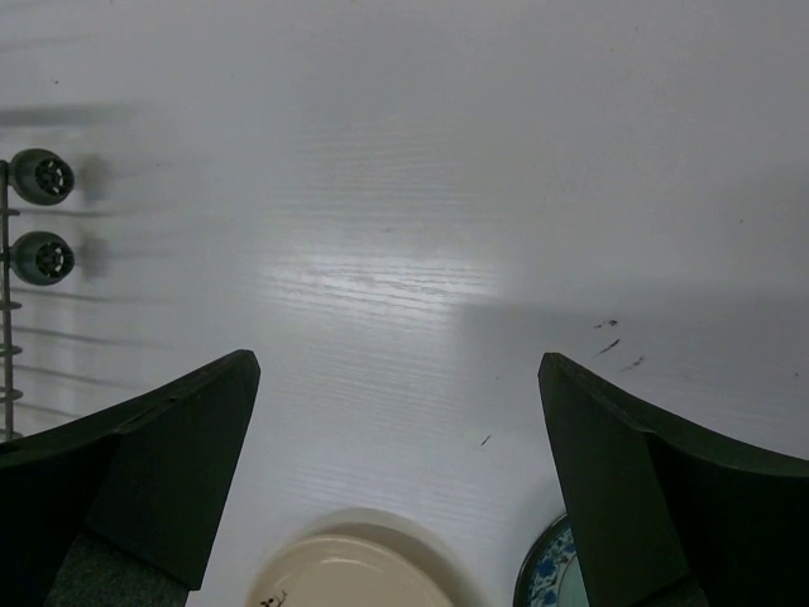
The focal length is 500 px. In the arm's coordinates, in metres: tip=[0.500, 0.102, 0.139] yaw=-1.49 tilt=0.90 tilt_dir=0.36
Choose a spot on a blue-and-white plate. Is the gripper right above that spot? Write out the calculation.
Blue-and-white plate: pixel (549, 582)
Where the gripper would land: (479, 332)
Offset right in the picture: about 0.037 m
Offset up in the picture: about -0.125 m
Picture right, in the arm's axes = (cos(yaw), sin(yaw)) = (cos(-1.49), sin(-1.49)) = (0.081, -0.997)
Picture up, in the arm's axes = (-sin(yaw), cos(yaw)) = (0.997, 0.081)
Move = offset right * picture right + offset up * picture up = 0.037 * (0.081, -0.997) + (-0.125) * (0.997, 0.081) = (-0.122, -0.047) m
New position = tip + move = (0.500, 0.102) + (-0.122, -0.047) = (0.378, 0.055) m
Distance to move = sqrt((-0.122)^2 + (-0.047)^2) = 0.131 m
Lined up (within 0.02 m)? 0.131 >= 0.02, so no
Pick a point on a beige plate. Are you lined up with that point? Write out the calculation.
Beige plate: pixel (324, 569)
Where the gripper would land: (479, 332)
Offset right in the picture: about -0.092 m
Offset up in the picture: about -0.143 m
Picture right, in the arm's axes = (cos(yaw), sin(yaw)) = (cos(-1.49), sin(-1.49)) = (0.081, -0.997)
Picture up, in the arm's axes = (-sin(yaw), cos(yaw)) = (0.997, 0.081)
Move = offset right * picture right + offset up * picture up = -0.092 * (0.081, -0.997) + (-0.143) * (0.997, 0.081) = (-0.150, 0.080) m
New position = tip + move = (0.500, 0.102) + (-0.150, 0.080) = (0.350, 0.182) m
Distance to move = sqrt((-0.150)^2 + 0.080^2) = 0.170 m
Lined up (within 0.02 m)? 0.170 >= 0.02, so no
